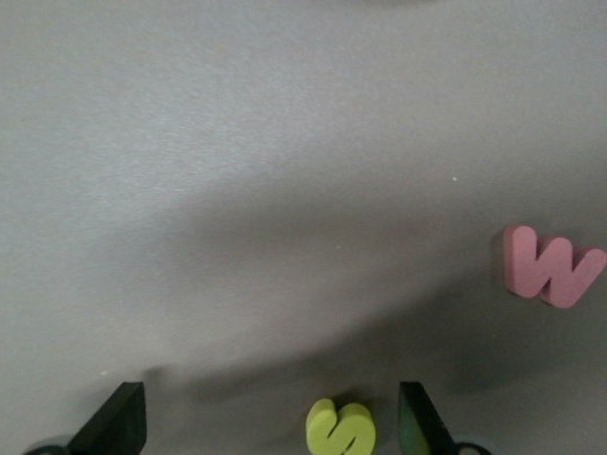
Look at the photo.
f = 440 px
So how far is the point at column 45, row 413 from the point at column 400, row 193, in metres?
0.151 m
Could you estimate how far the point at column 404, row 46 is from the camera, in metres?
0.154 m
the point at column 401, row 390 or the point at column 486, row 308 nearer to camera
the point at column 401, row 390
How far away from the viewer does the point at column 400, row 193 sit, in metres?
0.158 m
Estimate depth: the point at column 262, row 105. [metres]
0.153 m
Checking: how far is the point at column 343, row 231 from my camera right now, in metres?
0.159 m
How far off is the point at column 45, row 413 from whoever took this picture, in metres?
0.160 m
